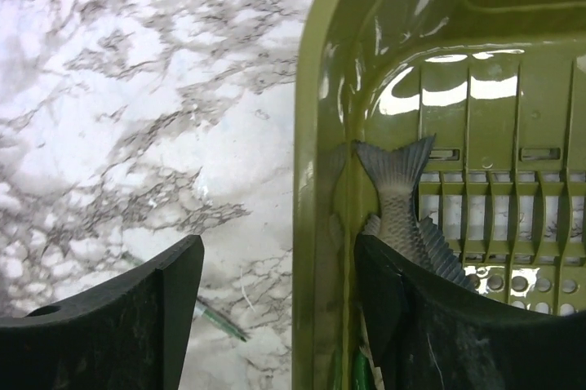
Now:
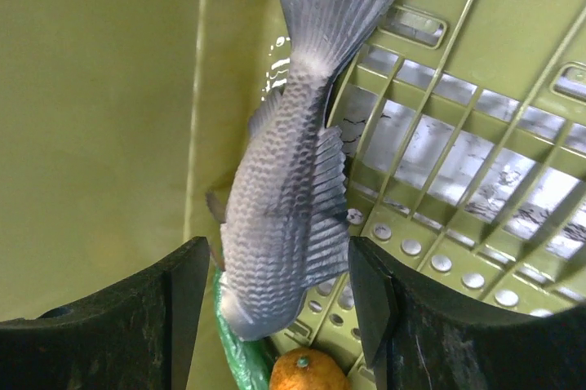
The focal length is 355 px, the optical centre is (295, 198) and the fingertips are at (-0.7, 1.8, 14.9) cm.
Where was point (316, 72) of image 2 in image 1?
[403, 191]
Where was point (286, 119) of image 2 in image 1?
[395, 224]
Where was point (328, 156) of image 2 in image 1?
[430, 235]
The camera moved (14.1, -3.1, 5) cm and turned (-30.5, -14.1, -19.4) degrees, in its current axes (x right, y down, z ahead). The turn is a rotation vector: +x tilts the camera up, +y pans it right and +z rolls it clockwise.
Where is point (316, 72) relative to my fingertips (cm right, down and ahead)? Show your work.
In image 1: (403, 191)
Lens distortion: small
Corrected for the turn = (403, 191) rotated by (30.5, 14.1, 19.4) degrees = (567, 37)
Parallax in x = 567 - 316 = 251 px
Pixels from centre = 567 - 295 = 272 px
Depth = (focal length * move right - pixels from centre * move ahead) / parallax = (355 * 14.1 - 272 * 5) / 251 = (5005.5 - 1360) / 251 = 3645.5 / 251 = 14.5 cm
Right of the camera = (x - centre x) * depth / focal length = (316 - 295) * 14.5 / 355 = 0.9 cm
Down from the camera = (y - centre y) * depth / focal length = (72 - 198) * 14.5 / 355 = -5.1 cm
From the fingertips = (right, down, depth) - fingertips = (0.9, -5.1, 14.5) - (-0.7, 1.8, 14.9) = (1.6, -6.9, -0.4) cm
Would the fingertips close on that exact spot? no
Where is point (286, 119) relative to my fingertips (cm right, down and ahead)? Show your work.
In image 1: (395, 224)
Lens distortion: small
Corrected for the turn = (395, 224) rotated by (30.5, 14.1, 19.4) degrees = (531, 76)
Parallax in x = 531 - 286 = 245 px
Pixels from centre = 531 - 295 = 236 px
Depth = (focal length * move right - pixels from centre * move ahead) / parallax = (355 * 14.1 - 236 * 5) / 245 = (5005.5 - 1180) / 245 = 3825.5 / 245 = 15.6 cm
Right of the camera = (x - centre x) * depth / focal length = (286 - 295) * 15.6 / 355 = -0.4 cm
Down from the camera = (y - centre y) * depth / focal length = (119 - 198) * 15.6 / 355 = -3.5 cm
From the fingertips = (right, down, depth) - fingertips = (-0.4, -3.5, 15.6) - (-0.7, 1.8, 14.9) = (0.3, -5.3, 0.7) cm
Would the fingertips close on that exact spot? no
